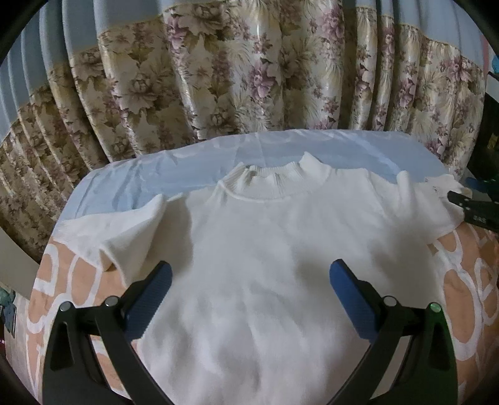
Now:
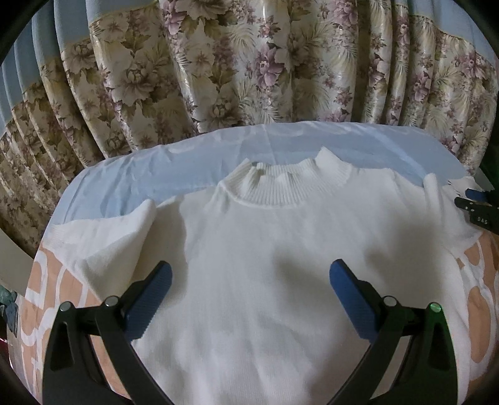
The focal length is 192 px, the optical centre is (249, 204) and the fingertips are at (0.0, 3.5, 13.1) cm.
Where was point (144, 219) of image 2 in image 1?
[157, 209]
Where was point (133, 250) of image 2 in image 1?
[147, 236]
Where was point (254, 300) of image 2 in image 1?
[249, 276]
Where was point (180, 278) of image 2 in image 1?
[186, 259]
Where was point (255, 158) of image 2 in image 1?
[248, 162]
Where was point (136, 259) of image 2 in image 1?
[149, 244]
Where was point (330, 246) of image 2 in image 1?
[312, 232]
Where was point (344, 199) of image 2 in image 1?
[323, 195]
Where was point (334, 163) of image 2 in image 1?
[315, 165]
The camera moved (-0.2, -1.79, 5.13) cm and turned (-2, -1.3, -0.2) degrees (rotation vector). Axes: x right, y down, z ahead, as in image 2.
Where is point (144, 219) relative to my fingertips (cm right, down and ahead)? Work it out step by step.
In image 1: (157, 209)
Lens distortion: too large to triangulate
Estimated depth ≈ 19.0 cm
Right of the camera ≈ -11.7 cm
Down from the camera ≈ 1.6 cm
From the fingertips = (right, down, depth) - fingertips = (-11.7, 1.6, 19.0) - (0.0, 3.5, 13.1) = (-11.7, -1.9, 5.9) cm
Would the fingertips close on that exact spot? no
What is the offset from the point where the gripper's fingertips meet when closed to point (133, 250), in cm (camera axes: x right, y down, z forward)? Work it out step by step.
In image 1: (147, 236)
Lens distortion: too large to triangulate
Estimated depth ≈ 16.5 cm
Right of the camera ≈ -11.8 cm
Down from the camera ≈ 4.6 cm
From the fingertips = (right, down, depth) - fingertips = (-11.8, 4.6, 16.5) - (0.0, 3.5, 13.1) = (-11.8, 1.1, 3.4) cm
Would the fingertips close on that exact spot? no
